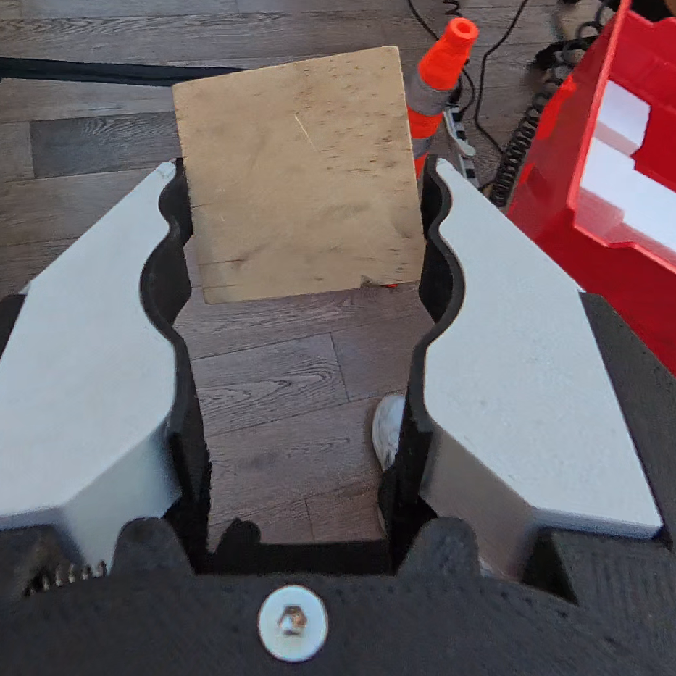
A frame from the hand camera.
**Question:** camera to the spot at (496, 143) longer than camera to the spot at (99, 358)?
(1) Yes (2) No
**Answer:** 1

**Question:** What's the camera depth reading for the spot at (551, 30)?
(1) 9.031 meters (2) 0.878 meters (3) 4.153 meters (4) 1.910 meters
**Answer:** 4

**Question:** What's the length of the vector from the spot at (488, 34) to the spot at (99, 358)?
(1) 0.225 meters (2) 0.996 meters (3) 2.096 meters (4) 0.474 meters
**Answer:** 3

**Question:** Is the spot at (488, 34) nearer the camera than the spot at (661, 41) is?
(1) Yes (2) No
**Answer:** 2

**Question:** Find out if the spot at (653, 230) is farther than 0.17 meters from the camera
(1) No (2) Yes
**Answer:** 2

